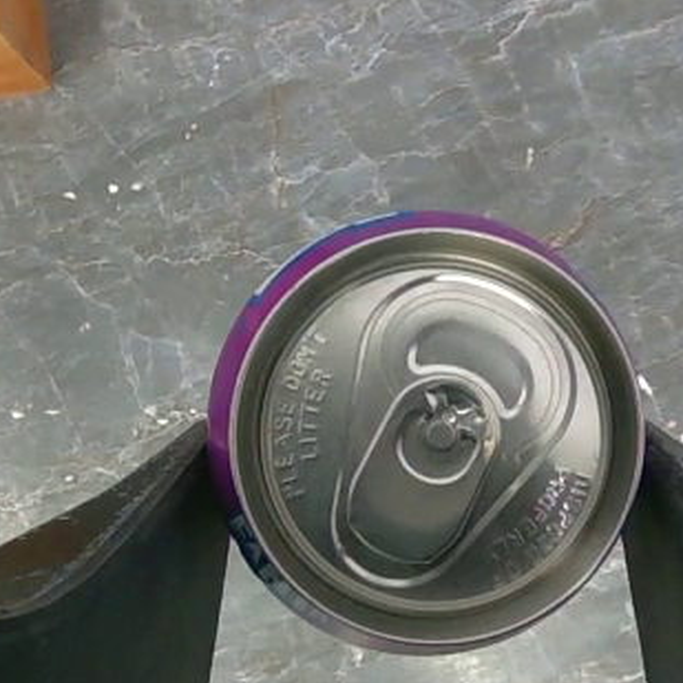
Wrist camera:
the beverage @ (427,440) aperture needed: 2.4 in
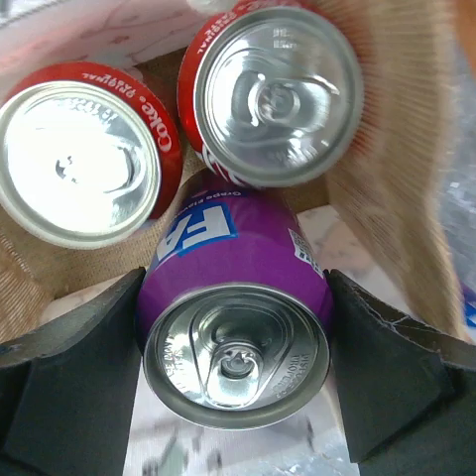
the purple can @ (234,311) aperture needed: 2.1 in
